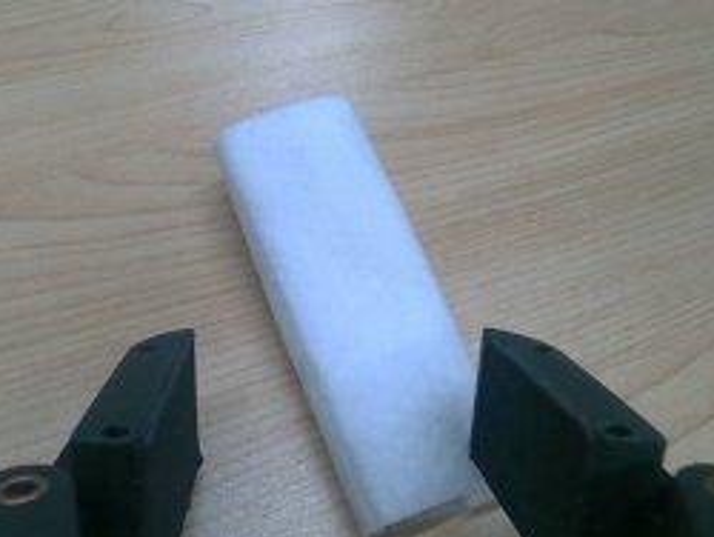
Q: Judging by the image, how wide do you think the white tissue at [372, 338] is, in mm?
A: ~31 mm
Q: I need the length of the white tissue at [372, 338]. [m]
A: ~0.09 m
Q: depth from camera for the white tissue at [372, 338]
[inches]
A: ~4 in
